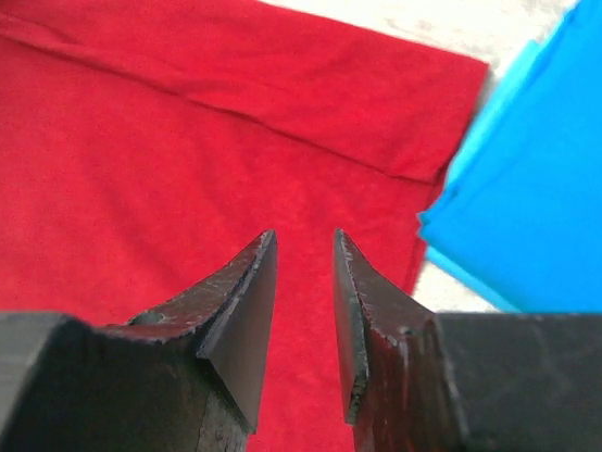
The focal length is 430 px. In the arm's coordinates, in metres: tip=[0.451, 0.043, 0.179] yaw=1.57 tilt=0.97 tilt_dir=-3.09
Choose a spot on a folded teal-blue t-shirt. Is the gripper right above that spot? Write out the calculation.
Folded teal-blue t-shirt: pixel (571, 170)
Spot straight below the gripper: (329, 236)
Offset right in the picture ≈ 0.154 m
Offset up in the picture ≈ 0.043 m
Picture right, in the arm's axes = (cos(yaw), sin(yaw)) = (cos(1.57), sin(1.57)) = (0.001, 1.000)
Picture up, in the arm's axes = (-sin(yaw), cos(yaw)) = (-1.000, 0.001)
Move = offset right · picture right + offset up · picture up = 0.154 · (0.001, 1.000) + 0.043 · (-1.000, 0.001) = (-0.043, 0.154) m
Target = tip + move = (0.451, 0.043) + (-0.043, 0.154) = (0.408, 0.197) m
Distance to move = √((-0.043)² + 0.154²) = 0.160 m
Lined up (within 0.02 m)? 0.160 ≥ 0.02, so no
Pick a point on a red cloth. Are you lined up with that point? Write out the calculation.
Red cloth: pixel (125, 126)
Spot straight below the gripper: (329, 236)
Offset right in the picture ≈ -0.159 m
Offset up in the picture ≈ 0.085 m
Picture right, in the arm's axes = (cos(yaw), sin(yaw)) = (cos(1.57), sin(1.57)) = (0.001, 1.000)
Picture up, in the arm's axes = (-sin(yaw), cos(yaw)) = (-1.000, 0.001)
Move = offset right · picture right + offset up · picture up = -0.159 · (0.001, 1.000) + 0.085 · (-1.000, 0.001) = (-0.085, -0.159) m
Target = tip + move = (0.451, 0.043) + (-0.085, -0.159) = (0.366, -0.116) m
Distance to move = √((-0.085)² + (-0.159)²) = 0.180 m
Lined up (within 0.02 m)? 0.180 ≥ 0.02, so no
